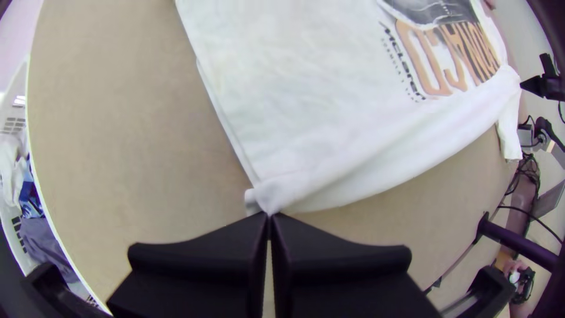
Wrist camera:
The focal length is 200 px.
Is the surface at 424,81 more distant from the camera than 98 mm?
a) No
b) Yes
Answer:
b)
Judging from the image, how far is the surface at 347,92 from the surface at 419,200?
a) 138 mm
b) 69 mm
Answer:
a)
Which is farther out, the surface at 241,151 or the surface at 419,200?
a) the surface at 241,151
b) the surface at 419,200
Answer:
b)
